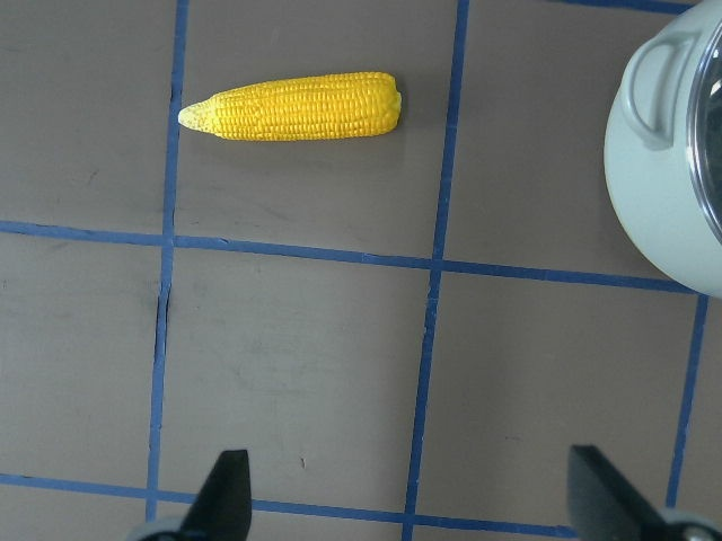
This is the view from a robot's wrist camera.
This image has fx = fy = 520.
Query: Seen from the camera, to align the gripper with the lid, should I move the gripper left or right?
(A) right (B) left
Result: A
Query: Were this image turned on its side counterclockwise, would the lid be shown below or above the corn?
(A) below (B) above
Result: B
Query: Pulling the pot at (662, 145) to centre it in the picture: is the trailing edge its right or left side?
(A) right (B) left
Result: A
